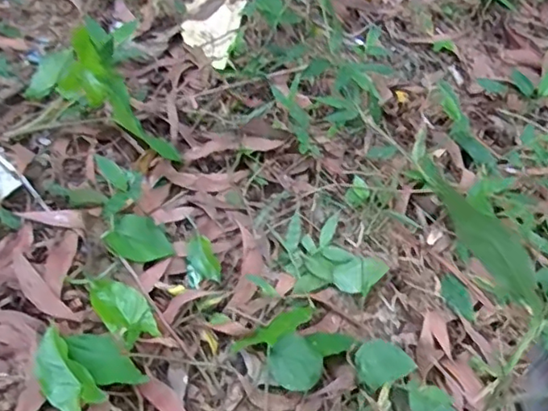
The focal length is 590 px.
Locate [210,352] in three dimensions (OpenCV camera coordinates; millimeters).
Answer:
(-67, 156, 646)

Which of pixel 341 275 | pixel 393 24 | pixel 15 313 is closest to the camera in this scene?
pixel 15 313

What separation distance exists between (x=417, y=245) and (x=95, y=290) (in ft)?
1.343

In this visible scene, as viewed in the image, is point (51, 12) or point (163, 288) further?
point (51, 12)

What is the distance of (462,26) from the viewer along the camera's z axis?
1.052 meters

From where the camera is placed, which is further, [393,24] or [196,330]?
[393,24]

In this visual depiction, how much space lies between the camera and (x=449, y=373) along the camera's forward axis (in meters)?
0.691

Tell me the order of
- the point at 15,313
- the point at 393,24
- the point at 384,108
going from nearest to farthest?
the point at 15,313, the point at 384,108, the point at 393,24

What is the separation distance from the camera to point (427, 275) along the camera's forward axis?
777 mm

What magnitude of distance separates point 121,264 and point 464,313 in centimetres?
42.1

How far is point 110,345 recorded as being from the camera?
612mm

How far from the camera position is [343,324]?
0.718 metres

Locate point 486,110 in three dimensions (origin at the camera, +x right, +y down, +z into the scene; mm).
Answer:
(343, -155, 941)

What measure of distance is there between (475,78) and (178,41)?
0.506 m

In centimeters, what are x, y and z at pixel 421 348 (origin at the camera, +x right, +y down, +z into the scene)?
(17.2, 16.5, 70.2)

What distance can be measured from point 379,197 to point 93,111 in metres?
0.403

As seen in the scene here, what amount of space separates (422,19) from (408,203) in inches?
16.12

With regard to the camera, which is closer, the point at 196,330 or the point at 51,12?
the point at 196,330

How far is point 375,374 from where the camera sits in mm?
622

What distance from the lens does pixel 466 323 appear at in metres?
0.739

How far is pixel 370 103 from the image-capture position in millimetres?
832

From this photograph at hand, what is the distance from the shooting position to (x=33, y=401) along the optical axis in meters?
0.587

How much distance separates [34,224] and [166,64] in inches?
13.68
